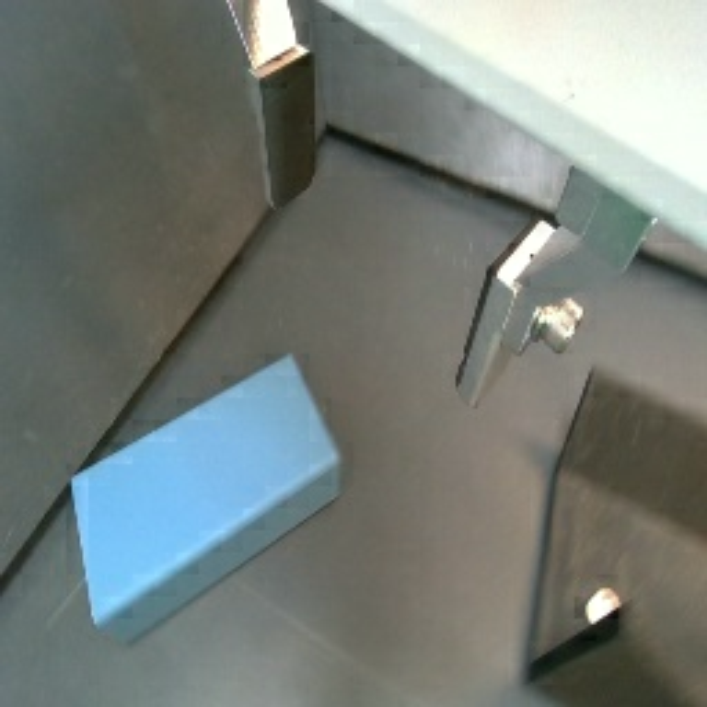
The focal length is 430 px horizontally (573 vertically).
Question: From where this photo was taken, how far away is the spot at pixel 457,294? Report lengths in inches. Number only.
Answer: 11

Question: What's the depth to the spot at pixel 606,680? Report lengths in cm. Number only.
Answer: 14

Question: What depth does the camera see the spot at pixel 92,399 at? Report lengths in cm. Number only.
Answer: 21

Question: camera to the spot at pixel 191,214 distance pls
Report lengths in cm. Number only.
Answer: 25

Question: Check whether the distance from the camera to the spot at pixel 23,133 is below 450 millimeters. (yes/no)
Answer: Yes

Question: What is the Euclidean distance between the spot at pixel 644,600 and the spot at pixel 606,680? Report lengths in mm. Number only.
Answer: 63

